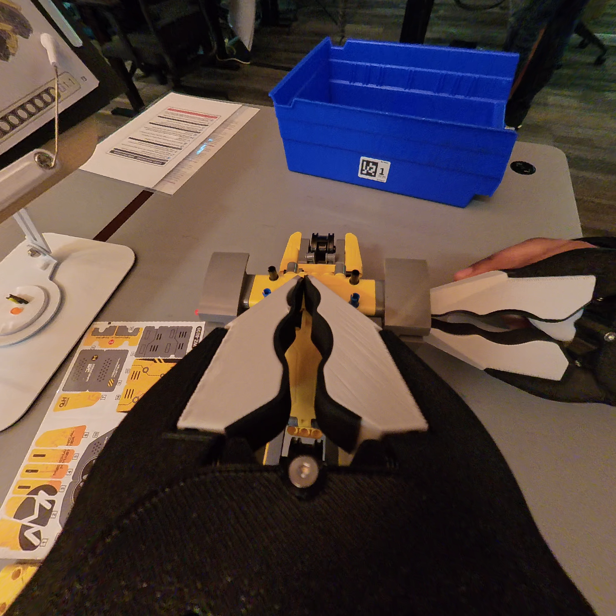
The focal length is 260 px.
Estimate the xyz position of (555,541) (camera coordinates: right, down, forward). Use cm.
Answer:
(17.5, 16.5, 18.2)

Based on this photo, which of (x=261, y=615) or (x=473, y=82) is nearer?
(x=261, y=615)

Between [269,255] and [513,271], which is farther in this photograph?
[269,255]

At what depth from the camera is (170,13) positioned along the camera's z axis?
1.398 meters

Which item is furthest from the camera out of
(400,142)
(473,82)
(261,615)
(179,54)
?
(179,54)

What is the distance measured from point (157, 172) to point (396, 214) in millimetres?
380

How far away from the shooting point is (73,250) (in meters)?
0.331

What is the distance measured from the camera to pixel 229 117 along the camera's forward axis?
499 mm

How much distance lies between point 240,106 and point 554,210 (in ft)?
1.859

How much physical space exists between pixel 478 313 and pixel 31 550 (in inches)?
13.85

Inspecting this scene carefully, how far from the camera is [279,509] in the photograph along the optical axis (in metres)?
0.047

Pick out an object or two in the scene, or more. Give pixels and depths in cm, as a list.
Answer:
- printed sheet (166, 140): 46.4 cm
- grey table (233, 206): 37.1 cm
- yellow brick-built vehicle model (316, 286): 12.2 cm
- grey block (406, 293): 13.8 cm
- blue bin (393, 133): 30.2 cm
- sticker sheet (86, 393): 24.5 cm

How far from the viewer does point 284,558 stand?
4.1 centimetres

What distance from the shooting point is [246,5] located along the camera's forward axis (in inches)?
84.35

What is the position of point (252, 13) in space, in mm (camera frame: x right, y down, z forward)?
(-464, -2477, 2177)

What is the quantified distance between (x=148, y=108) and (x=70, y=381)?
55.6cm

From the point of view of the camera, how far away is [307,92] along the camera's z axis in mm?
396

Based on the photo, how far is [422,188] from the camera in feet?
1.146
